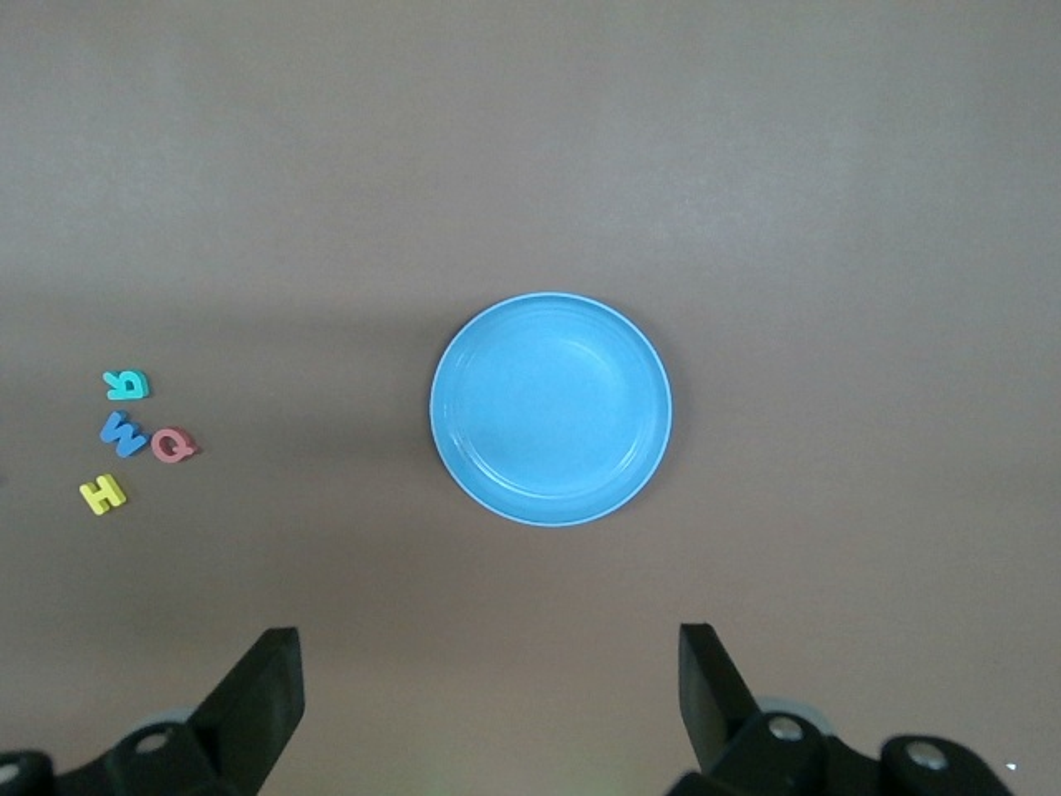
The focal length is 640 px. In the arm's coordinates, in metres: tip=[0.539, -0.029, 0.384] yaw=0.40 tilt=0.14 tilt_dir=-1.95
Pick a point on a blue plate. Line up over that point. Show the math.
Blue plate: pixel (552, 408)
Going straight down, the gripper lands at: (560, 374)
Offset right in the image ≈ -0.007 m
Offset up in the image ≈ -0.030 m
Image right, in the arm's axes = (cos(yaw), sin(yaw)) = (cos(0.40), sin(0.40)) = (0.921, 0.389)
Image up, in the arm's axes = (-sin(yaw), cos(yaw)) = (-0.389, 0.921)
Move = offset right · image right + offset up · image up = -0.007 · (0.921, 0.389) + (-0.030) · (-0.389, 0.921) = (0.005, -0.030) m
Goal = tip + move = (0.539, -0.029) + (0.005, -0.030) = (0.544, -0.059) m
Distance to move = √(0.005² + (-0.030)²) = 0.030 m
Lined up before the move (within 0.02 m)? 0.030 ≥ 0.02, so no
